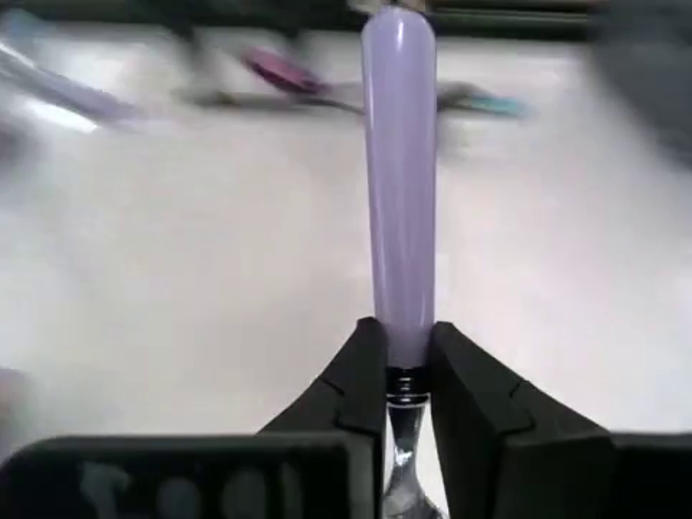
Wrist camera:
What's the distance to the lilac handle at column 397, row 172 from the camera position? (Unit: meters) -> 0.103
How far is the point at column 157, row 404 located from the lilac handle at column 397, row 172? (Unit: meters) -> 0.141
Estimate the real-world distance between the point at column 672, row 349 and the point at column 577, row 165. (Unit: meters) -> 0.153
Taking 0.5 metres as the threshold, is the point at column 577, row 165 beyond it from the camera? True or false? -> False
